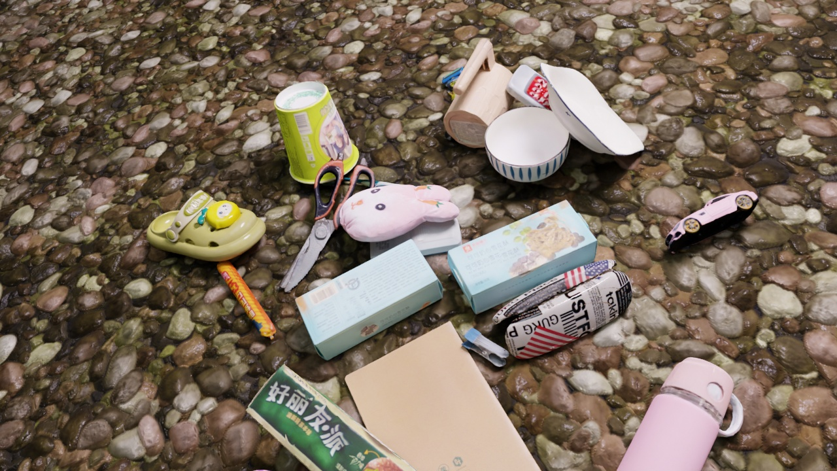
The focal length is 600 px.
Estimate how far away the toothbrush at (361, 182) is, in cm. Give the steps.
Opposite edges: (322, 181), (388, 185)
True size across the view: about 10.0 cm
Apparent size = sqrt((388 - 322)^2 + (185 - 181)^2) = 66 px
Distance from the camera = focal length * true size / apparent size = 600 * 10.0 / 66 = 90.9 cm
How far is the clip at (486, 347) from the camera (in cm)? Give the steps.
Opposite edges: (464, 335), (506, 360)
True size across the view: about 5.7 cm
Apparent size = sqrt((506 - 464)^2 + (360 - 335)^2) = 49 px
Distance from the camera = focal length * true size / apparent size = 600 * 5.7 / 49 = 69.8 cm
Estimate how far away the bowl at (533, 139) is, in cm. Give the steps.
Opposite edges: (484, 142), (570, 142)
True size across the view: about 12.0 cm
Apparent size = 570 - 484 = 86 px
Distance from the camera = focal length * true size / apparent size = 600 * 12.0 / 86 = 83.7 cm
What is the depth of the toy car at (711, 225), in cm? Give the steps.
Opposite edges: (664, 241), (757, 196)
True size across the view: about 12.7 cm
Apparent size = sqrt((757 - 664)^2 + (241 - 196)^2) = 103 px
Distance from the camera = focal length * true size / apparent size = 600 * 12.7 / 103 = 74.0 cm
